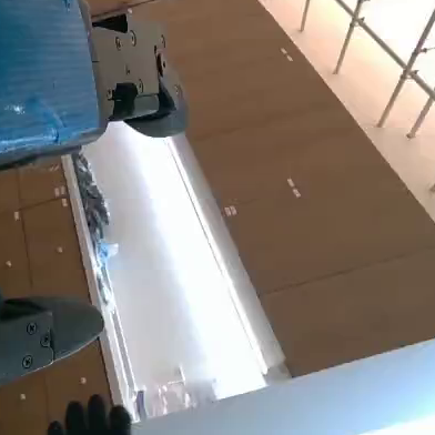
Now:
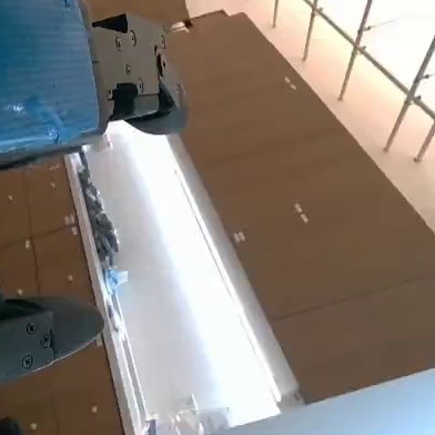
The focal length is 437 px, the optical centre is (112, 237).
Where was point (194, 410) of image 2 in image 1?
[182, 381]
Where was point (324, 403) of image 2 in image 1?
[311, 377]
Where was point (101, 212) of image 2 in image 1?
[92, 184]
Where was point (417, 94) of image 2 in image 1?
[414, 69]
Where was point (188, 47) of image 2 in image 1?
[183, 14]
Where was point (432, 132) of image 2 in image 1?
[426, 108]
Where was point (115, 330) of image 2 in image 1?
[105, 302]
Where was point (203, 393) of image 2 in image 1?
[191, 365]
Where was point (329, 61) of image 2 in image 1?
[326, 32]
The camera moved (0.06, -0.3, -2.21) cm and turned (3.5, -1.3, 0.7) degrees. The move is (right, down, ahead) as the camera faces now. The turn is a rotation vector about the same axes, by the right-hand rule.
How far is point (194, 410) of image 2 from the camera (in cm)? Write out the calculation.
In image 1: (182, 381)
Lens distortion: small
With the camera's turn undone = (182, 381) rotated by (-3.5, 1.3, -0.7) degrees = (196, 411)
Shift in x = 196 - 194 = 2 px, too small to triangulate
Depth by eye: about 191.9 cm
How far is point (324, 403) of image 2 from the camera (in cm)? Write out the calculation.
In image 1: (311, 377)
Lens distortion: small
With the camera's turn undone = (311, 377) rotated by (-3.5, 1.3, -0.7) degrees = (330, 406)
Shift in x = 330 - 324 = 6 px, too small to triangulate
Depth by eye: about 101.5 cm
